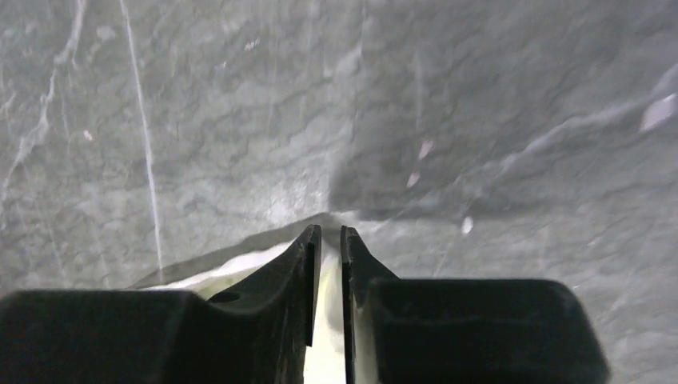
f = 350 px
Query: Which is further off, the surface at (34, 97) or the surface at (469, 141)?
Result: surface at (34, 97)
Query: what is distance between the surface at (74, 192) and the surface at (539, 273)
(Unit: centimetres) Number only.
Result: 24
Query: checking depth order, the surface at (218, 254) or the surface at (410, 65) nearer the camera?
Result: surface at (410, 65)
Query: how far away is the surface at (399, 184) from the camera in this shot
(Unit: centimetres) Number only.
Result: 15
